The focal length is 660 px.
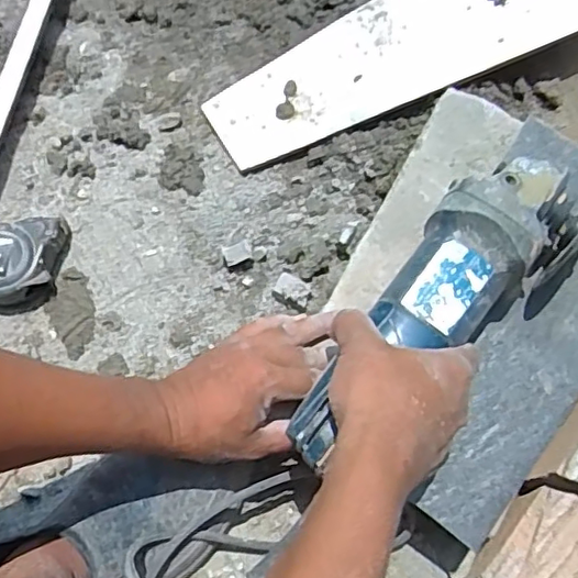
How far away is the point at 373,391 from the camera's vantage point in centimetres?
34.4

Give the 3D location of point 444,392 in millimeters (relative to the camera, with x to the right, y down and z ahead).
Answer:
(87, 58, 364)

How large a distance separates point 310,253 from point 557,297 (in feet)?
0.678

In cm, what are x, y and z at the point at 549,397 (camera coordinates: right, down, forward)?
(18.6, 7.7, 46.1)

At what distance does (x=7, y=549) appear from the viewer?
45.5 centimetres

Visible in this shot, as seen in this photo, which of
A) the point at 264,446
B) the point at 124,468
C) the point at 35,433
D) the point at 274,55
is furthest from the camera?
the point at 274,55

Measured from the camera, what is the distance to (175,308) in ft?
1.885

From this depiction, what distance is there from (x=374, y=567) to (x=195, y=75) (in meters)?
0.494

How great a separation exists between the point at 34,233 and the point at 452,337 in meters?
0.354

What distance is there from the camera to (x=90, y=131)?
2.042 ft

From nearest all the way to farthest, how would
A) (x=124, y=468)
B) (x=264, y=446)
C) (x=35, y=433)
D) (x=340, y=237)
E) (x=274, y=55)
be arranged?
(x=35, y=433) < (x=264, y=446) < (x=124, y=468) < (x=340, y=237) < (x=274, y=55)

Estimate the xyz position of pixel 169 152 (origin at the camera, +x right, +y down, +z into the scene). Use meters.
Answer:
(-0.109, -0.125, 0.609)

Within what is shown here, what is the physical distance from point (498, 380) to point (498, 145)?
190 millimetres

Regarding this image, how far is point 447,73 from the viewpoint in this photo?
59.2 cm

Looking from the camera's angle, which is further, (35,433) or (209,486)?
(209,486)

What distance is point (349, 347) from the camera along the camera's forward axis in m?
0.377

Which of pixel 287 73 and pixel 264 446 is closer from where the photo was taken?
pixel 264 446

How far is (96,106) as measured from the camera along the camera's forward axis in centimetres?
63.2

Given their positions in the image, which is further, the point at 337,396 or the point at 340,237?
the point at 340,237

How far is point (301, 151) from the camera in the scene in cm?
60.1

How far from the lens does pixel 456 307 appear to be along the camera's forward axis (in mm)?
410

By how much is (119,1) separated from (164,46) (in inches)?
2.61

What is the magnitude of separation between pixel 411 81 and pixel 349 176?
0.102 metres
